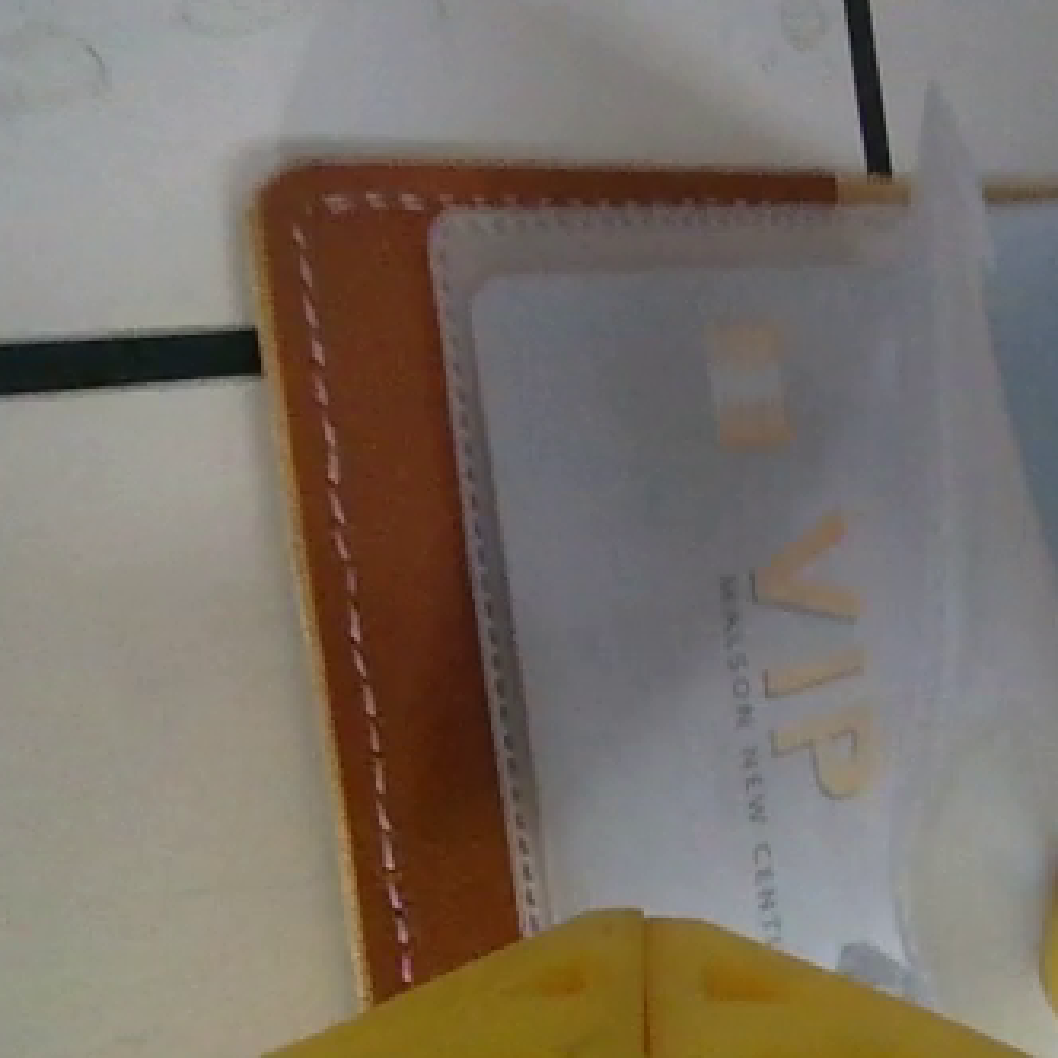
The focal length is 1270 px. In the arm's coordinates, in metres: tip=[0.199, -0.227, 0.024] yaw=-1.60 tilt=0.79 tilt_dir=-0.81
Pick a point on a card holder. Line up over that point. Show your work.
Card holder: pixel (364, 613)
Where the gripper would land: (527, 940)
Offset right in the picture ≈ -0.015 m
Offset up in the picture ≈ 0.028 m
Picture right, in the arm's axes = (cos(yaw), sin(yaw)) = (cos(-1.60), sin(-1.60)) = (-0.029, -1.000)
Picture up, in the arm's axes = (-sin(yaw), cos(yaw)) = (1.000, -0.029)
Move = offset right × picture right + offset up × picture up = -0.015 × (-0.029, -1.000) + 0.028 × (1.000, -0.029) = (0.028, 0.014) m
New position = tip + move = (0.199, -0.227) + (0.028, 0.014) = (0.227, -0.213) m
Distance to move = √(0.028² + 0.014²) = 0.031 m
Lined up before the move (within 0.02 m)? 0.031 ≥ 0.02, so no
